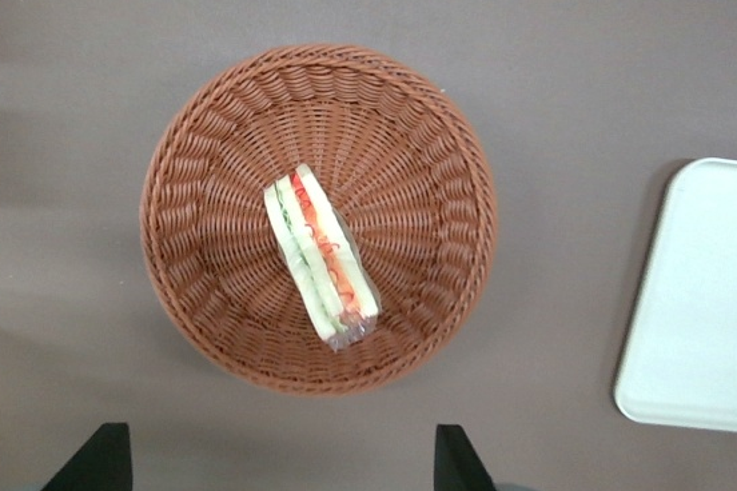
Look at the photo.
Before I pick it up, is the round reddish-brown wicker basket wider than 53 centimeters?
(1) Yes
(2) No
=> 2
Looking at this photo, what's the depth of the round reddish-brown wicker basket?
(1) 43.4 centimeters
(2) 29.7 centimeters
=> 1
